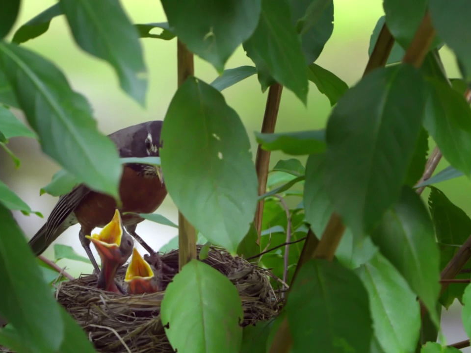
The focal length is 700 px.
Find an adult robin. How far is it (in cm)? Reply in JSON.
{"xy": [102, 205], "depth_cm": 73.3}
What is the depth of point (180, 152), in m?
0.409
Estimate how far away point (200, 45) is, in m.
0.382
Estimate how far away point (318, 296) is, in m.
0.380
